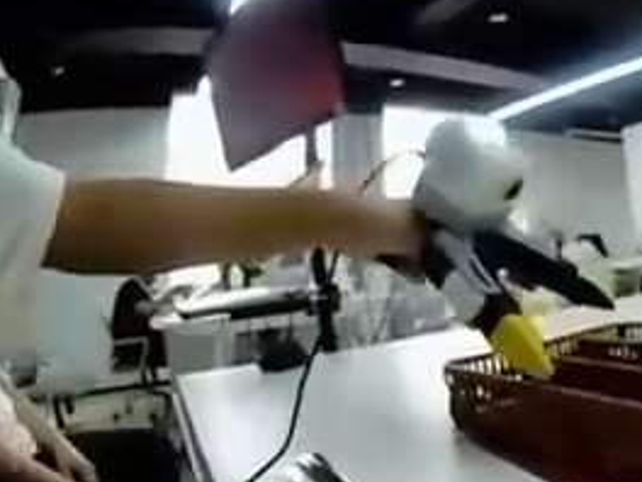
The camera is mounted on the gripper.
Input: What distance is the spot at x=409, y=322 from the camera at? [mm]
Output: around 3196 mm
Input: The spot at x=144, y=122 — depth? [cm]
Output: around 424.4 cm
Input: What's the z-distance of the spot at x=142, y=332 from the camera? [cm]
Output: around 354.5 cm
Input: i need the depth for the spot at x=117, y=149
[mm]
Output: around 4147 mm
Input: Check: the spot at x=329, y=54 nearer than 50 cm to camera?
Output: no
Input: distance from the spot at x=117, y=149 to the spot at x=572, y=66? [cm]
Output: around 386.2 cm
